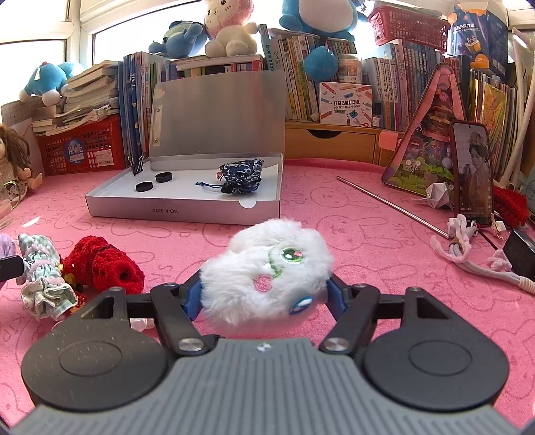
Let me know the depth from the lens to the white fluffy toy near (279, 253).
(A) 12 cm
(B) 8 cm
A

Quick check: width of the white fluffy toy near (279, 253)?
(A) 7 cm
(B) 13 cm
A

